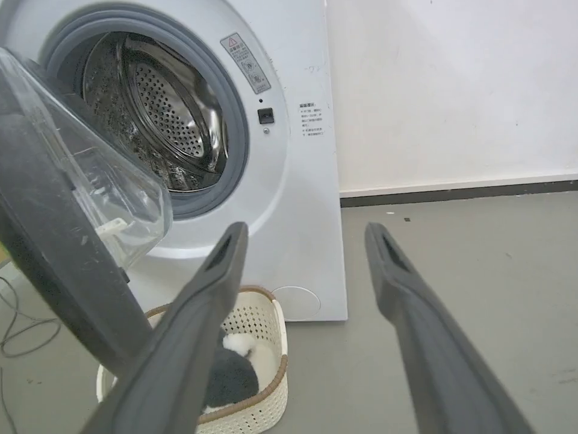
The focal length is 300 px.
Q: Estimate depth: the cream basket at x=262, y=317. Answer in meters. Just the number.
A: 0.622
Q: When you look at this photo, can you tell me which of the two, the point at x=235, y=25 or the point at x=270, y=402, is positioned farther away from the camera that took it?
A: point at x=270, y=402
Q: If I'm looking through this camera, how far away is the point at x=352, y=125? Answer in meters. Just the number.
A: 0.923
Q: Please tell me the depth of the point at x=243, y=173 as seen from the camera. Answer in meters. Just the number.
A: 0.504
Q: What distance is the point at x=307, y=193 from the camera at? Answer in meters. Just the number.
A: 0.489
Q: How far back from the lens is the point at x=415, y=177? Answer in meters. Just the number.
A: 0.996
